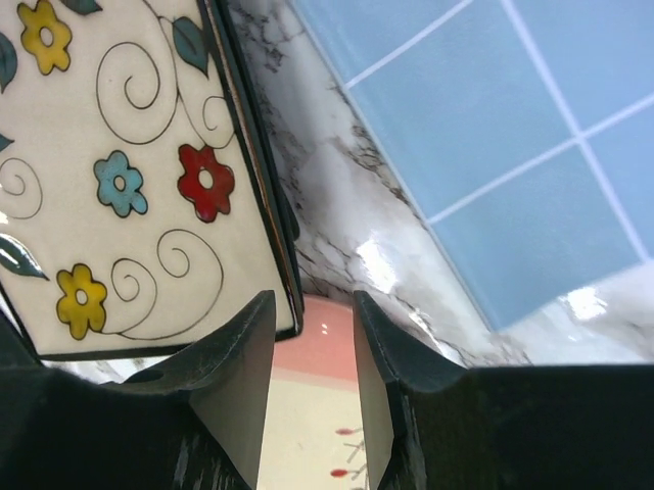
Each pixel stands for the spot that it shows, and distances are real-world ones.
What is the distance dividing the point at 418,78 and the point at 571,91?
71 millimetres

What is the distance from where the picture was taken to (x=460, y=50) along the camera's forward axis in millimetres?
192

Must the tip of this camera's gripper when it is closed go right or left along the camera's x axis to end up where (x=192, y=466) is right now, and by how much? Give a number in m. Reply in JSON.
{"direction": "left", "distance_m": 0.017}

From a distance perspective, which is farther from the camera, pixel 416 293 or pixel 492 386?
pixel 416 293

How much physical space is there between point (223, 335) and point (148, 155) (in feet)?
0.44

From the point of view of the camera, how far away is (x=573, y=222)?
199mm

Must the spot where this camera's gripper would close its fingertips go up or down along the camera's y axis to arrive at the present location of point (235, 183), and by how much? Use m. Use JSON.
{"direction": "up", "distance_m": 0.048}

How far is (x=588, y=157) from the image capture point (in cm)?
18.9

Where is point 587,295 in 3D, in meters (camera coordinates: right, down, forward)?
(0.135, 0.025, 0.209)

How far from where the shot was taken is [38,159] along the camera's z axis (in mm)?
227

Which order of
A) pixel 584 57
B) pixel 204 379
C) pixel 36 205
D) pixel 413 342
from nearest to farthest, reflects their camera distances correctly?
pixel 204 379 → pixel 413 342 → pixel 584 57 → pixel 36 205

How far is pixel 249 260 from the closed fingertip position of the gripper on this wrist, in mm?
52

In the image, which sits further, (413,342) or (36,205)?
(36,205)

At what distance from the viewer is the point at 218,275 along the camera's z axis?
0.20 metres

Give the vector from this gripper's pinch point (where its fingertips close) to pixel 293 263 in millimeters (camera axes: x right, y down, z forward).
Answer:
(-11, -12, 37)

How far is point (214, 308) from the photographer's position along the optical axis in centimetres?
20.6

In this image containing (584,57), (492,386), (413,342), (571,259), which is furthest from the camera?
(571,259)

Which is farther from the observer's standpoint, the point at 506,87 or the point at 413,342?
the point at 506,87

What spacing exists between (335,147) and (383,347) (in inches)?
6.24

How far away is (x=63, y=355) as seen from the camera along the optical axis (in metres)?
0.26

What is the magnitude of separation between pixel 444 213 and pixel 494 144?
0.04m

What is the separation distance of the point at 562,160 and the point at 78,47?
9.61 inches

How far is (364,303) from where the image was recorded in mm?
127

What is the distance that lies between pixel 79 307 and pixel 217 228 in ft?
0.41

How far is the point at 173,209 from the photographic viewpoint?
0.20m

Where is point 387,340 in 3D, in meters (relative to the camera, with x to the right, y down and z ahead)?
(0.014, 0.022, 0.094)

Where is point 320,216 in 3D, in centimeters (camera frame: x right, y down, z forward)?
(-0.6, -1.8, 24.3)
